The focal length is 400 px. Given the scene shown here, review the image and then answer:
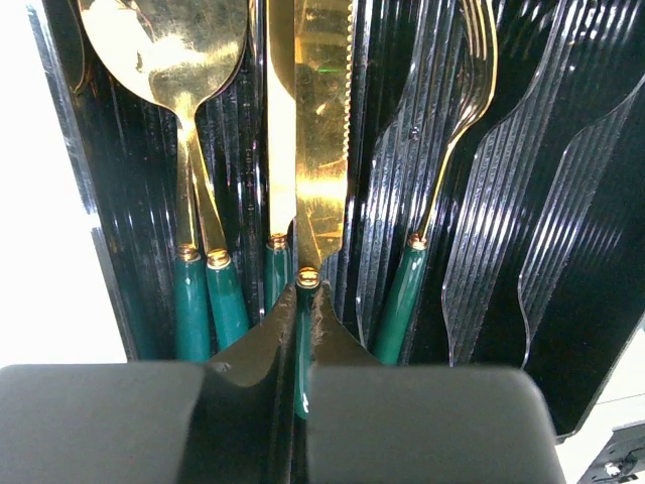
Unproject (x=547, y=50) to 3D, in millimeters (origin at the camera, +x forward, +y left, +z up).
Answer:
(151, -87, 75)

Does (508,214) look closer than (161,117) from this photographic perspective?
No

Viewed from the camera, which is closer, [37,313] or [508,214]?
[37,313]

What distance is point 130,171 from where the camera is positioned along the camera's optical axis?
0.132 m

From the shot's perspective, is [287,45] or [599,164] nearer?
[287,45]

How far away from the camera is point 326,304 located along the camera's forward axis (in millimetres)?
120

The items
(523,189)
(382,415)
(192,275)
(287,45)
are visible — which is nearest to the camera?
(382,415)

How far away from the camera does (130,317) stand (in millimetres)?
117

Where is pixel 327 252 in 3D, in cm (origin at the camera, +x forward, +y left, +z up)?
(13.6, -0.2, -0.2)

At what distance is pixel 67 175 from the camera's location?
5.31 inches

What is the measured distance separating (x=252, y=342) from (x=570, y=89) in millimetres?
164

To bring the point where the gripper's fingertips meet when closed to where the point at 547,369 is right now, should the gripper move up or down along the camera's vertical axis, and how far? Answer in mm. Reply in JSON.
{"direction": "down", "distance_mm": 58}

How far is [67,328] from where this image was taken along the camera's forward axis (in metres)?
0.165

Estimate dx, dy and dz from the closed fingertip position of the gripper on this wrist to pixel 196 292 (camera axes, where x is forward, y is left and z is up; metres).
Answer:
(0.002, 0.042, -0.001)

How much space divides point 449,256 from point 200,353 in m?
0.122

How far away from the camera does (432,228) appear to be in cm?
18.0

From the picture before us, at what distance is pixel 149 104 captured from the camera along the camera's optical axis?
0.122 metres

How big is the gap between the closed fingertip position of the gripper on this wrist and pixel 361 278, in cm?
4.2

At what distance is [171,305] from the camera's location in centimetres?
16.3

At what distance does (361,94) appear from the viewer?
0.463ft

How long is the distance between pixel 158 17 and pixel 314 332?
0.278ft

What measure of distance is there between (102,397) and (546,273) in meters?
0.232

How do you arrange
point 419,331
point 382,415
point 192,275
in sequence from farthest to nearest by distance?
point 419,331 → point 192,275 → point 382,415

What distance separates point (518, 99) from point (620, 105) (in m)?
0.054

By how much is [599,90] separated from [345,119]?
0.407 ft

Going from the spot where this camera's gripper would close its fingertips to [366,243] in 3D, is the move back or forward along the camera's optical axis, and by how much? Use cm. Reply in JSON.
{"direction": "forward", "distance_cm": 2.5}

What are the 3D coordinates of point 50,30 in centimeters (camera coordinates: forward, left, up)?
(7.7, 5.3, 4.2)
